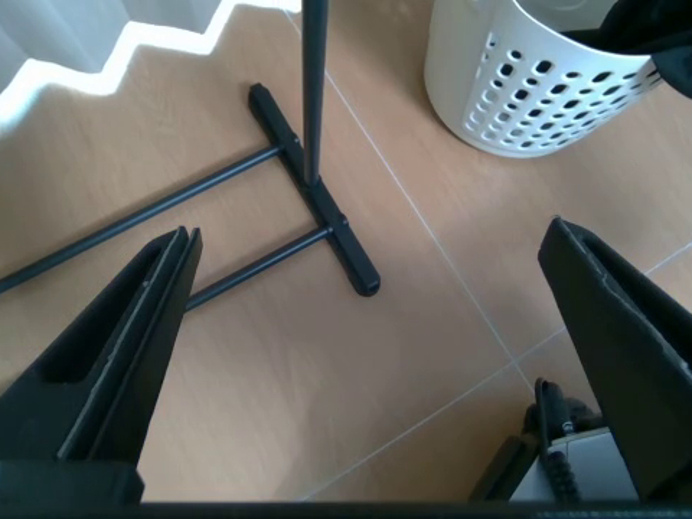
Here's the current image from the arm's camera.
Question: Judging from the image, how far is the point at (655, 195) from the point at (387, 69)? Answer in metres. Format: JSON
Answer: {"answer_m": 0.522}

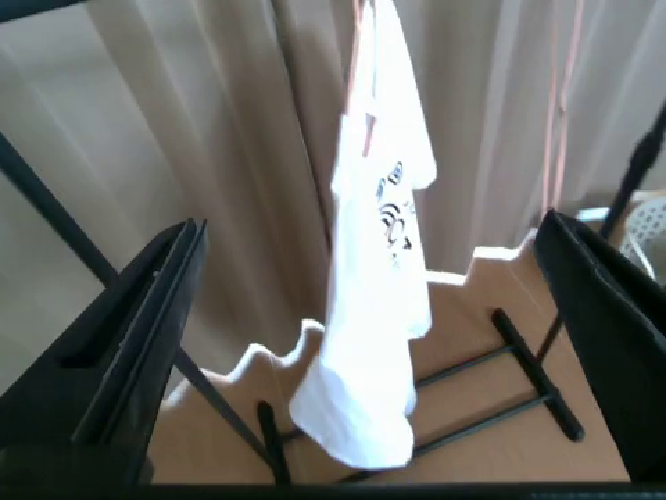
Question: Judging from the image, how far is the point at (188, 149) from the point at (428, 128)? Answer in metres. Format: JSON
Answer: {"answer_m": 0.532}

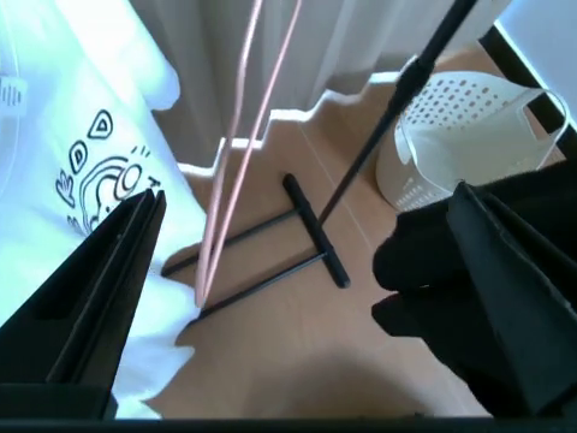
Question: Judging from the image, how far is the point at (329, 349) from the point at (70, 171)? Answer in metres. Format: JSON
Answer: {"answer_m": 0.960}

